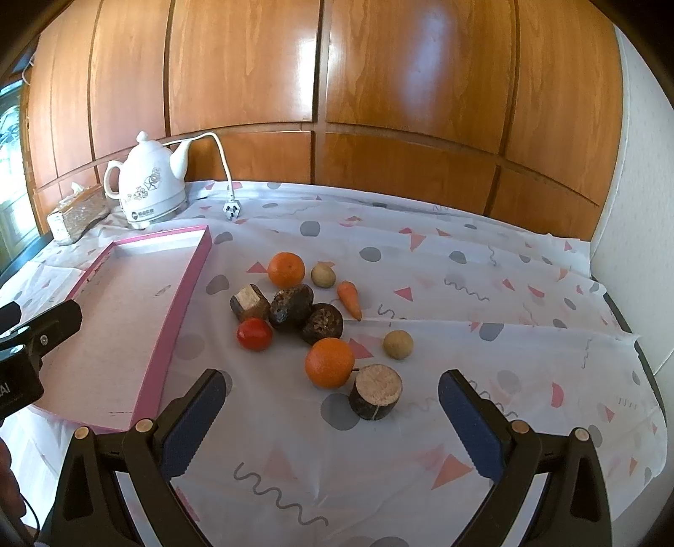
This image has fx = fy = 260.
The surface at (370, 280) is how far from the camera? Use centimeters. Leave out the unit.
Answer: 31.5
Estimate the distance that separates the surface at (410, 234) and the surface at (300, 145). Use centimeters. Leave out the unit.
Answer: 29.4
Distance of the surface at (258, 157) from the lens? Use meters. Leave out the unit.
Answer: 0.488
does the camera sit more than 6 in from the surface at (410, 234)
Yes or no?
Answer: yes
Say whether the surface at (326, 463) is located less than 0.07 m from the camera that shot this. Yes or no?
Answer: no
